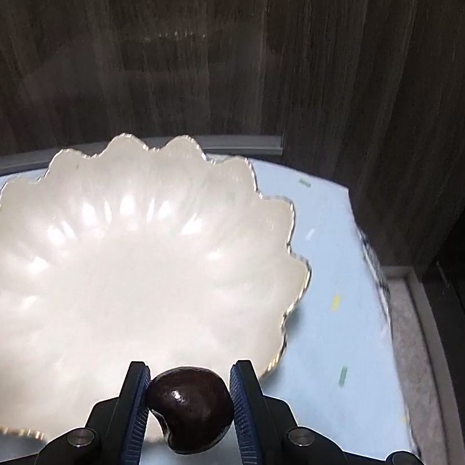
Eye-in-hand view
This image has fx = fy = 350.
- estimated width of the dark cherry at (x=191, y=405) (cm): 2.5
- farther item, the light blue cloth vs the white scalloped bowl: white scalloped bowl
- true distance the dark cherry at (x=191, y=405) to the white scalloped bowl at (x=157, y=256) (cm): 22.8
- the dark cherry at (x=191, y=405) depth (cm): 10.4
